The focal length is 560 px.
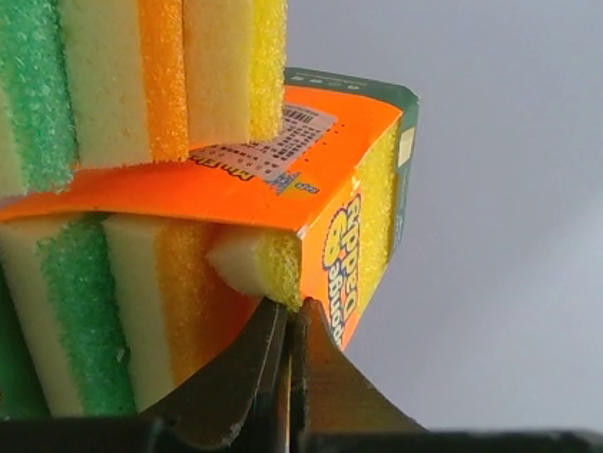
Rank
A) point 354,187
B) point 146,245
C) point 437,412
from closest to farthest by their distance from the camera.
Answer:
point 146,245 < point 354,187 < point 437,412

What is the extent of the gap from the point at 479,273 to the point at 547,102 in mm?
195

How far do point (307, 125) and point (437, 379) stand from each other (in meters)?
0.350

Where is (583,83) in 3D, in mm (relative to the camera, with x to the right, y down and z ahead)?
(290, -147, 558)

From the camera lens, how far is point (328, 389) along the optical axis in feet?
0.288

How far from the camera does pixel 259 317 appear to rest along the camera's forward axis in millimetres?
128

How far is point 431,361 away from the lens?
46.9 centimetres

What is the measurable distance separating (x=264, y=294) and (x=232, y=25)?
62 mm

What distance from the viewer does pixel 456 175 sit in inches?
20.16

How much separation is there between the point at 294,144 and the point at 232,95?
0.044 m

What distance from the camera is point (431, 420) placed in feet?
1.504

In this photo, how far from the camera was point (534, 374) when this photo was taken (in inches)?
18.77

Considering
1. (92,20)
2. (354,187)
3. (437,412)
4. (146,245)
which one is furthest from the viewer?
(437,412)

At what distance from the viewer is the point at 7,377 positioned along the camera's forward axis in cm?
14.4

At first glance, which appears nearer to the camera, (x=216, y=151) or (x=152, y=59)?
(x=152, y=59)

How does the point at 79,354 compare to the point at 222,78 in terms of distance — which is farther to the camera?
the point at 79,354

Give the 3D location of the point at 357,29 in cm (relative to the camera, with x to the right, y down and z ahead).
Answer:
(5.4, -19.1, 53.8)

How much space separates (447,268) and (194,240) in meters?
0.389

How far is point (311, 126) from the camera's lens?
0.574 ft

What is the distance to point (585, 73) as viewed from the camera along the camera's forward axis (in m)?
0.562

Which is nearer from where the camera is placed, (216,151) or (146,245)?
(146,245)

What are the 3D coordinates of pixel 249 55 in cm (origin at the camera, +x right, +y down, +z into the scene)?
(-1.1, -3.7, 12.0)
